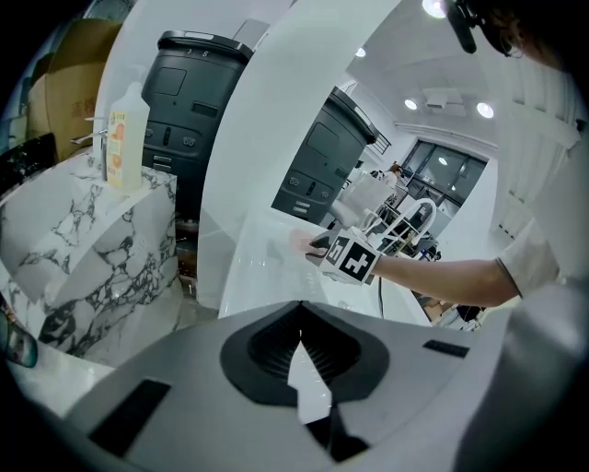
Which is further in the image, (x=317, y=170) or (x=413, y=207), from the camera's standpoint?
(x=317, y=170)

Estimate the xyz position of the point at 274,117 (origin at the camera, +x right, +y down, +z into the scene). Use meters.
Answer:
(-0.053, -0.285, 0.278)

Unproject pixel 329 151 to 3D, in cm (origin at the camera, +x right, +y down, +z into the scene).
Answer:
(16.6, -42.7, 64.5)

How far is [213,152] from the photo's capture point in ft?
0.992

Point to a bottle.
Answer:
(125, 138)

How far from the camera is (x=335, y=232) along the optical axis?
1.059ft

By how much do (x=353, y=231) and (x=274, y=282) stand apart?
12.32 inches

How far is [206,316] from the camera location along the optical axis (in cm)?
71.3

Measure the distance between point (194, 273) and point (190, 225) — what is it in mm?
286

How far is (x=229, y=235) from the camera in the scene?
46.9cm

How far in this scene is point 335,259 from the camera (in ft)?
0.737

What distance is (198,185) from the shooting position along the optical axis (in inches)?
24.31

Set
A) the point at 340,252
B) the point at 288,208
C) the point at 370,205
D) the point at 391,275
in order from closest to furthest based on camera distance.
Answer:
the point at 340,252
the point at 391,275
the point at 288,208
the point at 370,205

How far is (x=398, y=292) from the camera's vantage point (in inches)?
19.24

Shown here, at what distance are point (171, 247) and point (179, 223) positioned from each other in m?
0.356

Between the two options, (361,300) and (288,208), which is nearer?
(361,300)

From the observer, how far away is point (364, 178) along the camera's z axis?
1439 mm

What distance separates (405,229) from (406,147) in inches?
215.30
